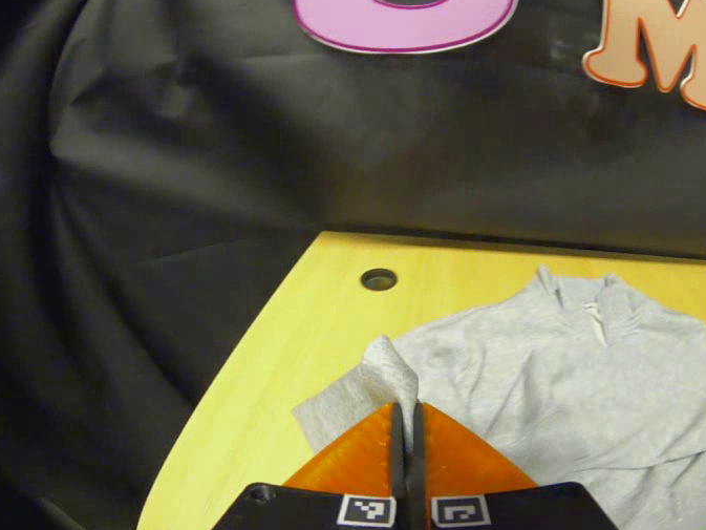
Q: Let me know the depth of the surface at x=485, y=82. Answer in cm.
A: It's roughly 35.6 cm from the lens.
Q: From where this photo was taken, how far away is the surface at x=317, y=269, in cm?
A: The camera is 53.5 cm from the surface at x=317, y=269.
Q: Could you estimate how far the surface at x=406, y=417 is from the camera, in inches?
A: About 4.9 in.
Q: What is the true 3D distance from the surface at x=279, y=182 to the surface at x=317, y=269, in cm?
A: Approximately 17.5 cm.
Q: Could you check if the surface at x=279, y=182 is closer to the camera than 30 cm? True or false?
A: False
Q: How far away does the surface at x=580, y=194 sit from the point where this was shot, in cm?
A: Looks like 44.0 cm.
